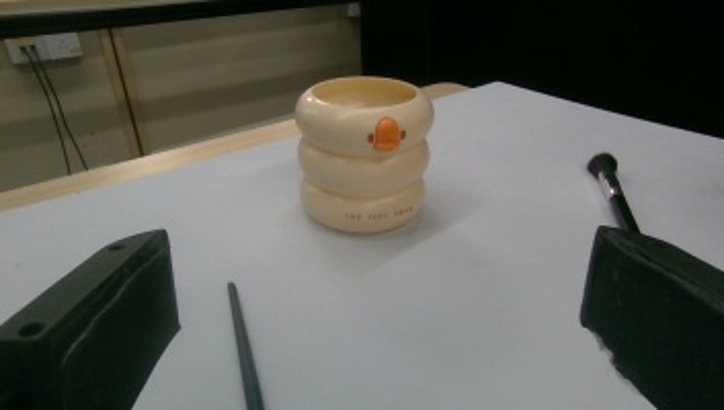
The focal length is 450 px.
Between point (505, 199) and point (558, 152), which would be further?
point (558, 152)

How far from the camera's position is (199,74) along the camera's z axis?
4.969ft

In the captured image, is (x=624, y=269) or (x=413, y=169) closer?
(x=624, y=269)

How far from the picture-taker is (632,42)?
970 mm

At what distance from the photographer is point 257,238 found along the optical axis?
33.5 centimetres

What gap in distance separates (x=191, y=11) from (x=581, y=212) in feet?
3.48

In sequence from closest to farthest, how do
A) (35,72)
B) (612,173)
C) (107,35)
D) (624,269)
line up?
(624,269) < (612,173) < (35,72) < (107,35)

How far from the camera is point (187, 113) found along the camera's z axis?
1.54m

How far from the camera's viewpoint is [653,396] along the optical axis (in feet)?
0.26

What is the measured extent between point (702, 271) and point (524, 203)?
1.064ft

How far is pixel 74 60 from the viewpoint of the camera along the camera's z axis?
1.25 m

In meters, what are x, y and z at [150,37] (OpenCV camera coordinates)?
(-0.669, -0.529, 1.372)

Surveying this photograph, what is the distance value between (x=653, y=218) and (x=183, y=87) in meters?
1.47

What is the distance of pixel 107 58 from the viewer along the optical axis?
1.31 metres

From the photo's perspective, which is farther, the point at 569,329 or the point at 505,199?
the point at 505,199

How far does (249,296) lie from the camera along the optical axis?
280mm

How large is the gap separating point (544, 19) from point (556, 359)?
1099mm

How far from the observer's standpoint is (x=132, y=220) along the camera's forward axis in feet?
1.15

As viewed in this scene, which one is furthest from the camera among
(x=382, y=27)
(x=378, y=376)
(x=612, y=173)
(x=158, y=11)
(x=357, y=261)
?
(x=382, y=27)

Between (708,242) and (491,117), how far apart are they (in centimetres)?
28.2

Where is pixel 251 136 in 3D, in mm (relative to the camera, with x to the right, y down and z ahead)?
(-143, -88, 567)

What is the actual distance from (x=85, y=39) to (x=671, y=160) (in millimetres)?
1439

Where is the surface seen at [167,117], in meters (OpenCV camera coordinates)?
(-0.675, -0.302, 1.501)
